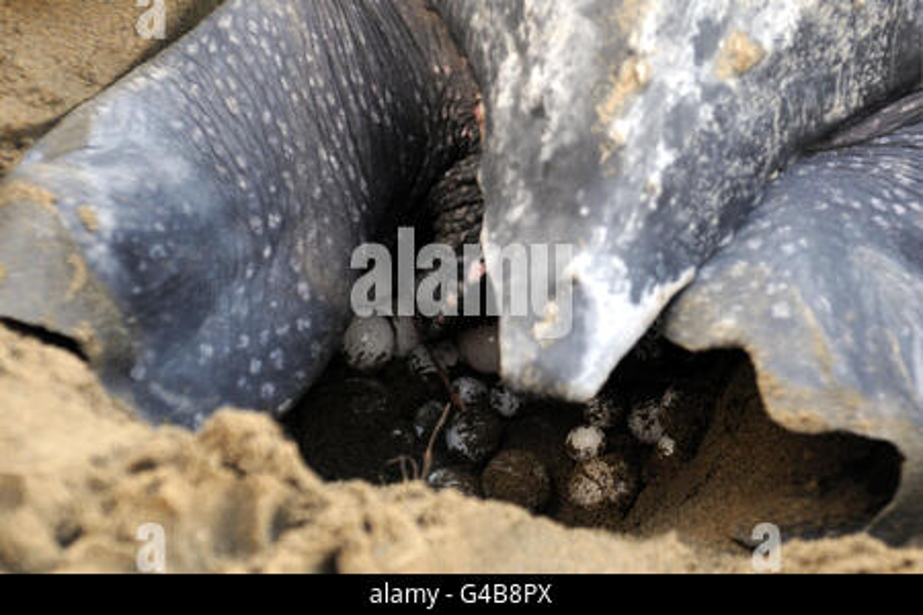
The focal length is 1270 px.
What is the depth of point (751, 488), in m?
0.856
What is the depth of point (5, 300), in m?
0.767
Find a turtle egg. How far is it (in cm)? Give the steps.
Location: (604, 484)
Edges: (567, 490), (636, 478)
Apparent size = sqrt((636 - 567)^2 + (490 - 478)^2) = 70 px
True size: about 5.2 cm
Distance from the camera = focal length * true size / apparent size = 1270 * 5.2 / 70 = 94.3 cm
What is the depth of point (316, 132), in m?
0.935
